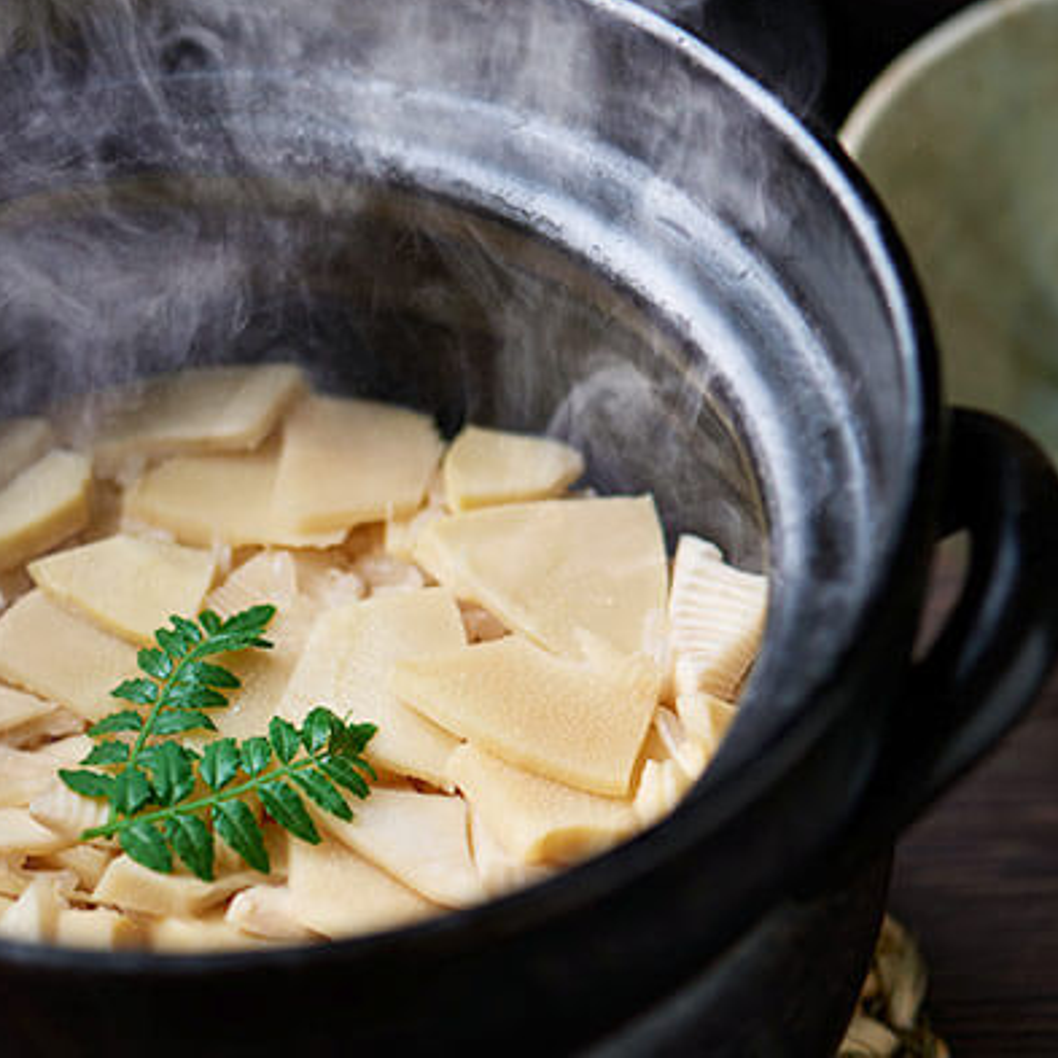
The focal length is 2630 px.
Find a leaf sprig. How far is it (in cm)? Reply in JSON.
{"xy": [219, 765], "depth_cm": 39.8}
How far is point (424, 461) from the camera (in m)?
0.465
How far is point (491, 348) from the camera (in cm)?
45.6
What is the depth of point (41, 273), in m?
0.459
